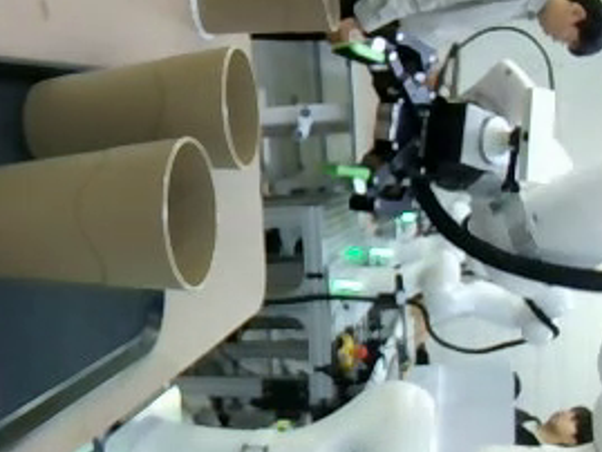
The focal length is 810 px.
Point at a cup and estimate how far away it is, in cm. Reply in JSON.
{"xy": [200, 97], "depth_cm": 51.7}
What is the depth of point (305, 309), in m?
2.473
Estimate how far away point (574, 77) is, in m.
4.431
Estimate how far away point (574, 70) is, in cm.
442.3
